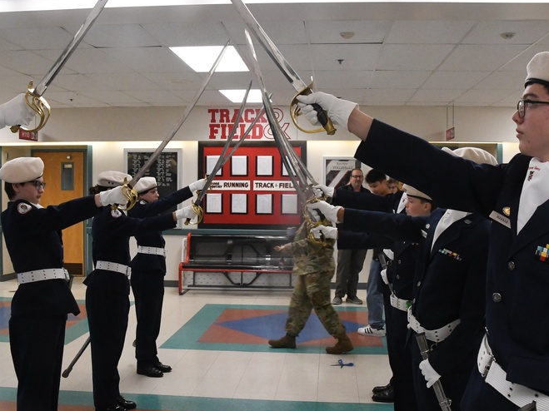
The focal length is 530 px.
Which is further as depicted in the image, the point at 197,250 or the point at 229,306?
the point at 197,250

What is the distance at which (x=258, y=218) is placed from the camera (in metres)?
9.16

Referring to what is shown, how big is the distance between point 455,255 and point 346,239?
128 cm

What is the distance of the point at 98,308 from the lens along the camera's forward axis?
12.6 ft

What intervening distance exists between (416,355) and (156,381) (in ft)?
9.26

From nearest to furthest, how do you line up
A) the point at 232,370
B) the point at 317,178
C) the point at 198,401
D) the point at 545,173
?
the point at 545,173
the point at 198,401
the point at 232,370
the point at 317,178

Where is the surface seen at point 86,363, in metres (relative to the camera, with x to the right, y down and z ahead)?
(-1.77, 1.49, 5.02)

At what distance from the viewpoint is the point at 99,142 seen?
9.54 meters

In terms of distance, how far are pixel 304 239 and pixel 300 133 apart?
12.3ft

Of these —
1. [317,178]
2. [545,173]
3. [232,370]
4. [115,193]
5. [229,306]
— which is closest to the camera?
[545,173]

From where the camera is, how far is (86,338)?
18.8ft

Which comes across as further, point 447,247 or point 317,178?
point 317,178

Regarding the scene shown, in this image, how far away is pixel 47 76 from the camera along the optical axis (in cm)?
181

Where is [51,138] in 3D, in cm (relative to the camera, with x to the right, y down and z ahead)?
(-388, -116, 936)

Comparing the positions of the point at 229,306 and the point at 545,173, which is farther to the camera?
the point at 229,306

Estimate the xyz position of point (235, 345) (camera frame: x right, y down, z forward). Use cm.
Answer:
(-41, 149, 563)

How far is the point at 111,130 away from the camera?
9.24 meters

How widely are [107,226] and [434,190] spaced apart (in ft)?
9.37

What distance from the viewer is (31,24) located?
14.2ft

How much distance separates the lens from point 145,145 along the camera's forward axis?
30.5ft

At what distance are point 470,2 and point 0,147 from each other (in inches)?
339

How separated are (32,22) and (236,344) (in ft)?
11.7

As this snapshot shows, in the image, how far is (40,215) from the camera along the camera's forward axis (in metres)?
2.88
